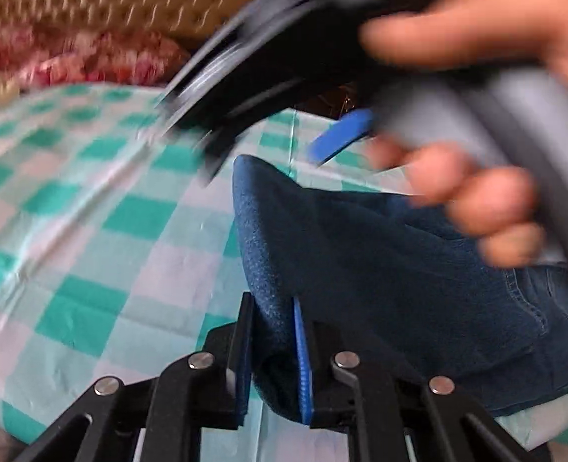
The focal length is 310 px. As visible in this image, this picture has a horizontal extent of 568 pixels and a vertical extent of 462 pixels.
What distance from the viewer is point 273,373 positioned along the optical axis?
10.8 centimetres

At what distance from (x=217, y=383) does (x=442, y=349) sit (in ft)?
0.613

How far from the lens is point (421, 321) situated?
205 millimetres

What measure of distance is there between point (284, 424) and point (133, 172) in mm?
283

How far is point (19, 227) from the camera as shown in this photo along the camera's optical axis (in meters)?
0.201

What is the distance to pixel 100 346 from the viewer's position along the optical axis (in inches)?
6.19

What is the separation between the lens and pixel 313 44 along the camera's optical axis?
8.7 centimetres

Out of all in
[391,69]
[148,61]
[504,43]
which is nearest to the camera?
[504,43]

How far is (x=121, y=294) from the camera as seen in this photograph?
0.190 metres

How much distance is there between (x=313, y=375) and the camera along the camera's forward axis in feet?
0.237

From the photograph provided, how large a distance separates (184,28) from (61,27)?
2.227ft

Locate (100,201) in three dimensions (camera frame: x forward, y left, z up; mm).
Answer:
(257, 174, 27)

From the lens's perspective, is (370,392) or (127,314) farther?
(127,314)

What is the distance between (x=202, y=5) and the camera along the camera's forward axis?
1106mm

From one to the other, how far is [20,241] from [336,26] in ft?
0.903

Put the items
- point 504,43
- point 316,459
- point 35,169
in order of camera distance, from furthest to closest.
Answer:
point 35,169 → point 316,459 → point 504,43

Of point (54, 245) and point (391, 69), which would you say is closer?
point (391, 69)

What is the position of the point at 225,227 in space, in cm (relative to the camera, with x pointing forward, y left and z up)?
(27.0, 5.1, 0.3)

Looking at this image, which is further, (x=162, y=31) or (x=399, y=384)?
(x=162, y=31)

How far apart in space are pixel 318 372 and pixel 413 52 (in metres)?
0.091

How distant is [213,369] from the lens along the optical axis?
0.243 feet

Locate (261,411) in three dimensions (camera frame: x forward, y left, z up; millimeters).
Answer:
(154, 12, -102)

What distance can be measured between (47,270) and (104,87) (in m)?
0.504
